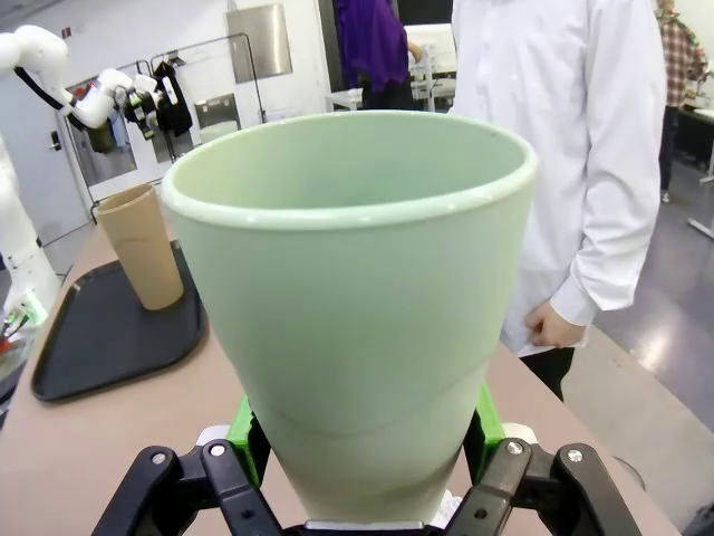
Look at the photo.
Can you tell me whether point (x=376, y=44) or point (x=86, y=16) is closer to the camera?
Point (x=376, y=44)
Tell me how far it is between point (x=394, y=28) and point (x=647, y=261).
2.07m
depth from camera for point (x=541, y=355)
0.73m
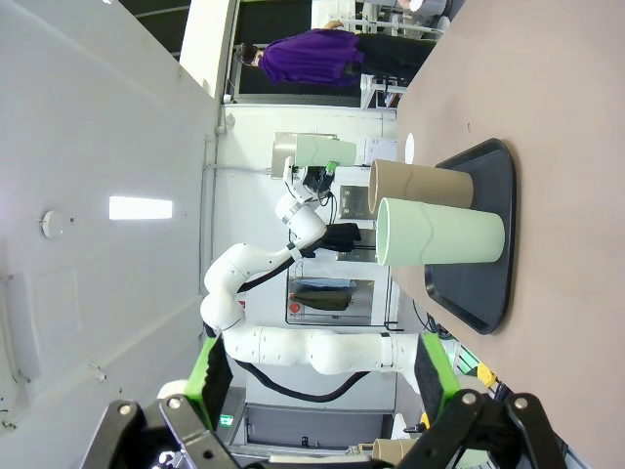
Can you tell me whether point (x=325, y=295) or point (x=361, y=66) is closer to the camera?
Point (x=361, y=66)
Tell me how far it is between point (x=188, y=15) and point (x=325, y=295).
4.22m
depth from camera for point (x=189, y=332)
3.84m
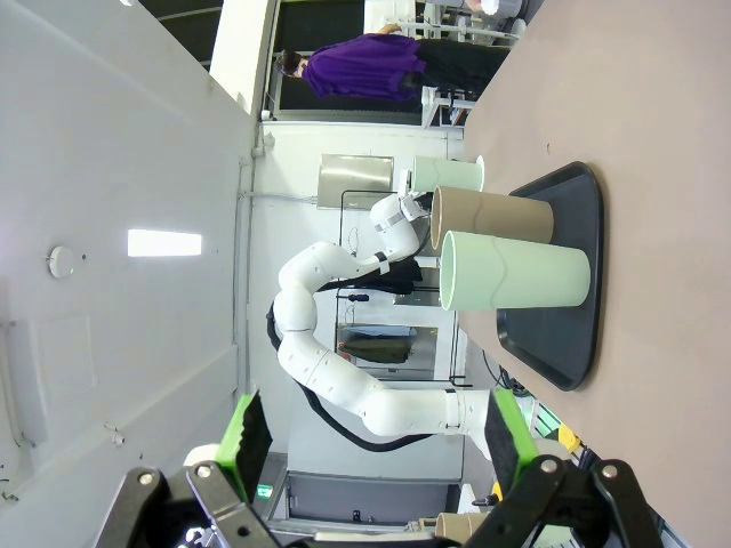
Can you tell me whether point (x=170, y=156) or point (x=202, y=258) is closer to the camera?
Point (x=170, y=156)
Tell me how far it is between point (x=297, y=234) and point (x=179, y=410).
2.26m
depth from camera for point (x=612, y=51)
0.33m
